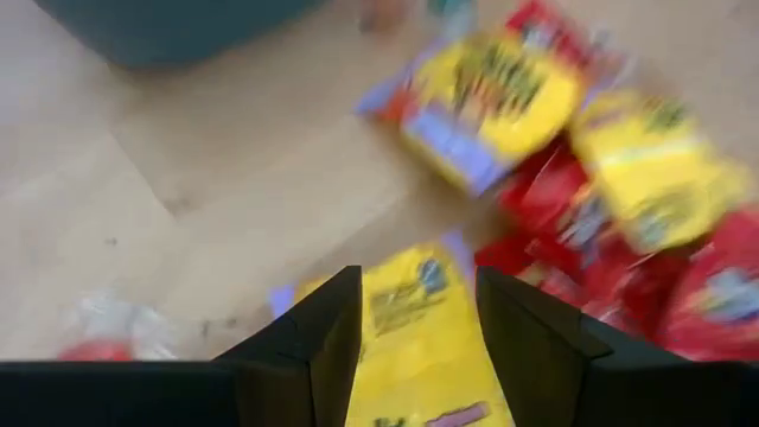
[request] Given the gripper's current pointing direction, how far ahead of the fingertips is the red packet @ [713, 314]? Report lengths in centimeters.
[reply] 1.4
[request] Given the gripper's current pointing direction, how far ahead of the fingertips is the yellow packet @ [670, 187]? Report lengths in centimeters.
[reply] 4.6
[request] Given the gripper's current pointing direction, how far ahead of the fingertips is the teal bin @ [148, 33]? Report lengths in centimeters.
[reply] 5.4
[request] Need to know: does aligning with the red packet @ [713, 314] require a leftward move of the jaws?
[reply] no
[request] How far left or right of the fingertips is the yellow packet @ [670, 187]? Report lengths in centimeters. Count right as positive.
[reply] 10.1
[request] how to center the jaws on the teal bin? left or right, up or down, how much
Report lengths in centimeters. Use signs: + is right and down.
[reply] -9.4, -7.1
[request] Vertical misalignment, gripper frame, to the red packet @ [713, 314]: how much and which way? Report lengths in centimeters. Count down as positive.
[reply] 1.9
